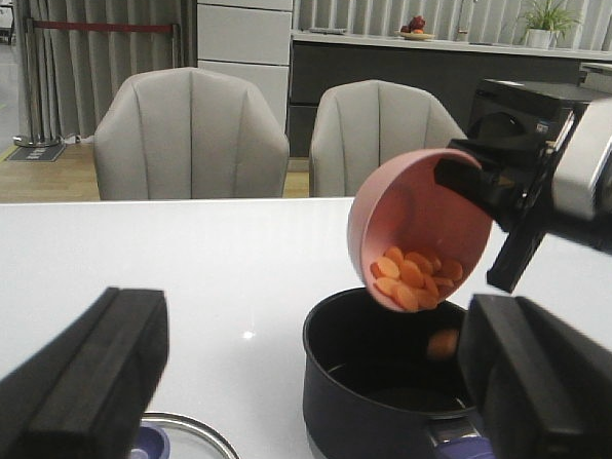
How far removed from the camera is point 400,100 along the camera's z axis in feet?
4.785

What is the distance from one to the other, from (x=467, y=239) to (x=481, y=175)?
0.074 m

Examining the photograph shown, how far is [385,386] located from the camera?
1.635 feet

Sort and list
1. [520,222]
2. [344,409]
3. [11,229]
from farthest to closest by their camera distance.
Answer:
[11,229] → [344,409] → [520,222]

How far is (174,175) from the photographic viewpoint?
4.434 feet

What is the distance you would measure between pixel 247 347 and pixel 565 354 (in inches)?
19.31

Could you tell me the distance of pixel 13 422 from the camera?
0.064m

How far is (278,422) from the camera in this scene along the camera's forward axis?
0.453 meters

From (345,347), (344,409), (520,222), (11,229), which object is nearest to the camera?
(520,222)

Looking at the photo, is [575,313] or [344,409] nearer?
[344,409]

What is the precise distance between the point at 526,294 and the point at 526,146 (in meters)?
0.397

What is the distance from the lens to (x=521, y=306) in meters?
0.091

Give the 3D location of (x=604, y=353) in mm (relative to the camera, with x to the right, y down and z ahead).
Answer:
(43, 18, 74)

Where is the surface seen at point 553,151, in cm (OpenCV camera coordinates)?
(16.5, -5.2, 33.4)

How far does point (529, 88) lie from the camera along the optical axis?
216.6 centimetres

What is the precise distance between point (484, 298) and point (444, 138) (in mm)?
1396

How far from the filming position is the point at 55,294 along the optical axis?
61.3cm

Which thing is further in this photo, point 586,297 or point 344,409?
point 586,297

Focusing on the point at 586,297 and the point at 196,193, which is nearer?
the point at 586,297

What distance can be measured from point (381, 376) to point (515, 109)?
6.585ft

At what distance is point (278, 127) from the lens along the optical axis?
1330mm

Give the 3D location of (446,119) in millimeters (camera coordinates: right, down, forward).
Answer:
(399, -313, 1420)

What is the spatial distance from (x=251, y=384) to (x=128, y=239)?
1.202 feet
